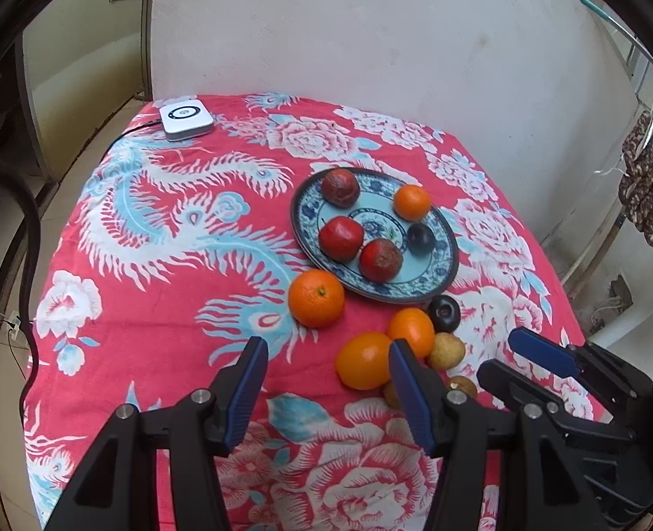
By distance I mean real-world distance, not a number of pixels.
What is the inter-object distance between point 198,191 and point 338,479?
0.24m

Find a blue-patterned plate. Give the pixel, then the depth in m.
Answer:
[427, 277], 0.207 m

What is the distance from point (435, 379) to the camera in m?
0.08

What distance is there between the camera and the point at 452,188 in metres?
0.32

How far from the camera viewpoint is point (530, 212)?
717mm

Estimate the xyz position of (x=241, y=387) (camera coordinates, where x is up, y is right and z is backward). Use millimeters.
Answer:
(-39, -28, -79)

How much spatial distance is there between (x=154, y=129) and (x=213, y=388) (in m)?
0.33

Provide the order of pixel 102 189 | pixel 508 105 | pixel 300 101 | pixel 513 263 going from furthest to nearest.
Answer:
pixel 508 105 → pixel 300 101 → pixel 513 263 → pixel 102 189

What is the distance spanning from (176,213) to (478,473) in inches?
9.35

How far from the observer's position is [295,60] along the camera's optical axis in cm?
31.9

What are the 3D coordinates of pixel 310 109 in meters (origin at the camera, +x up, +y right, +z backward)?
(0.231, -0.023, -0.355)

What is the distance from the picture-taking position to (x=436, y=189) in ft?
1.01

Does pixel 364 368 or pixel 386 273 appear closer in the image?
pixel 364 368

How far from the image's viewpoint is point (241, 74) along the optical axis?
31.9cm

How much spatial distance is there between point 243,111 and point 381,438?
39.2 centimetres

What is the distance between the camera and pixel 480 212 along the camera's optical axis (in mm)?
308

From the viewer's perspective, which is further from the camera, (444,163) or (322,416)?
(444,163)

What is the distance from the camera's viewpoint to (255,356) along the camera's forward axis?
99 mm
